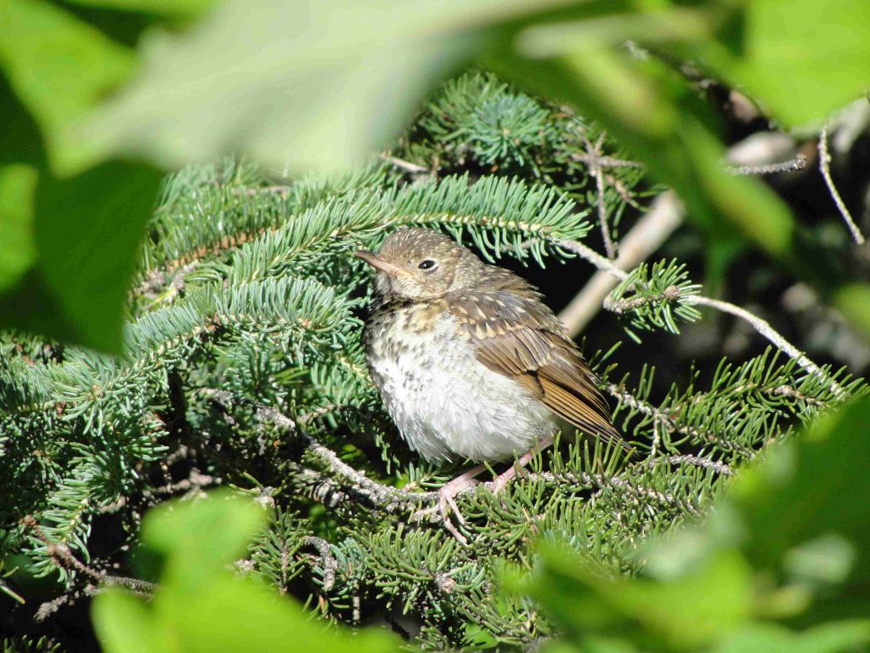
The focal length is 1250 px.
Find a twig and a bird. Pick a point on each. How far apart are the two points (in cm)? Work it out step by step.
Twig: pixel (718, 305), depth ≈ 36.6 cm
Bird: pixel (471, 360), depth ≈ 48.1 cm
Gap in the image plane ≈ 7.2 cm
Depth gap = 48.1 - 36.6 = 11.5 cm
Total distance = √(gap in the image plane² + depth gap²) = √(7.2² + 11.5²) = 13.6 cm
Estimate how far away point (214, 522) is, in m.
0.20
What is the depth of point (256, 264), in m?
0.38
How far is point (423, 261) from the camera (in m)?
0.51
